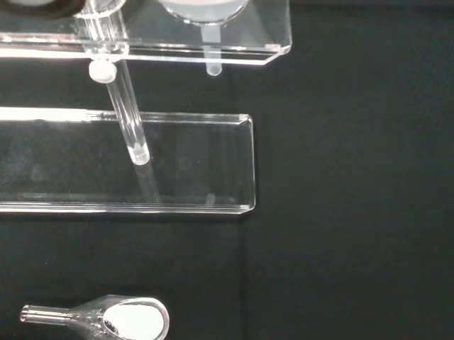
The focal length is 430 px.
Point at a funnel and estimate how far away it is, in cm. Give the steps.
Location: (111, 316)
Edge pixels: (20, 317), (168, 317)
Size in the image = 168 - 20 = 148 px
True size: about 10.6 cm
Depth = focal length * true size / size in the image = 430 * 10.6 / 148 = 30.8 cm
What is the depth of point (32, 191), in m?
0.363
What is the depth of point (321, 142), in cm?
40.5
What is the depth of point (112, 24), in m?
0.211
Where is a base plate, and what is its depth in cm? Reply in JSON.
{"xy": [65, 162], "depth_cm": 37.7}
